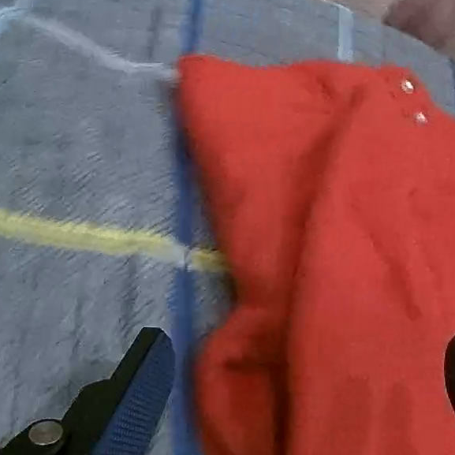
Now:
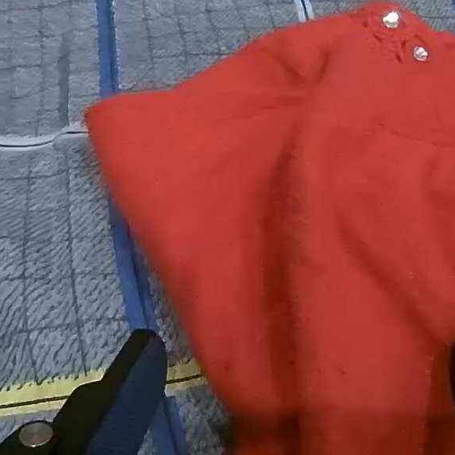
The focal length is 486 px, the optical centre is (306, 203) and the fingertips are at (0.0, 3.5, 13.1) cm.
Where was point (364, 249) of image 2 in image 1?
[357, 233]
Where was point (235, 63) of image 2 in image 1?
[288, 71]
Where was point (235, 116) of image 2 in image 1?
[281, 107]
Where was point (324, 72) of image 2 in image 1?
[350, 103]
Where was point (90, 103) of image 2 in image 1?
[172, 54]
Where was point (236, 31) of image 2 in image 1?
[292, 47]
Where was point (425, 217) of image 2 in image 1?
[404, 230]
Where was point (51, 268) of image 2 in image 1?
[122, 153]
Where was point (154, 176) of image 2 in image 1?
[218, 122]
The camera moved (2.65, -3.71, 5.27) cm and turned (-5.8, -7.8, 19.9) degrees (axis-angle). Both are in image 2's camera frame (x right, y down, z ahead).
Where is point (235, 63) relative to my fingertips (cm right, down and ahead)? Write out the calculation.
Same point in image 1: (288, 71)
Lens distortion: small
Without the rotation = (288, 71) rotated by (5.8, 7.8, -19.9) degrees = (300, 21)
Disparity in x = 300 - 235 = 65 px
Pixels from centre = 300 - 306 = -6 px
Depth = (focal length · move right - pixels from centre · move ahead) / disparity = (486 · 2.65 - (-6) · 5.27) / 65 = (1287.9 - (-31.62)) / 65 = 1319.52 / 65 = 20.3 cm
Right of the camera ≈ -3.1 cm
Down from the camera ≈ -6.1 cm
Offset = (right, down, depth) - fingertips = (-3.1, -6.1, 20.3) - (0.0, 3.5, 13.1) = (-3.1, -9.6, 7.2) cm
Would closing now pinch that exact spot? no
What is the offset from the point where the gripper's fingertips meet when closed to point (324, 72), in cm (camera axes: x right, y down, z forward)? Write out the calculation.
Same point in image 1: (350, 103)
Lens distortion: small
Without the rotation = (350, 103) rotated by (5.8, 7.8, -19.9) degrees = (371, 28)
Disparity in x = 371 - 324 = 47 px
Pixels from centre = 371 - 306 = 65 px
Depth = (focal length · move right - pixels from centre · move ahead) / disparity = (486 · 2.65 - 65 · 5.27) / 47 = (1287.9 - 342.55) / 47 = 945.35 / 47 = 20.1 cm
Right of the camera ≈ 0.8 cm
Down from the camera ≈ -5.6 cm
Offset = (right, down, depth) - fingertips = (0.8, -5.6, 20.1) - (0.0, 3.5, 13.1) = (0.8, -9.1, 7.0) cm
Would closing now pinch that exact spot? no
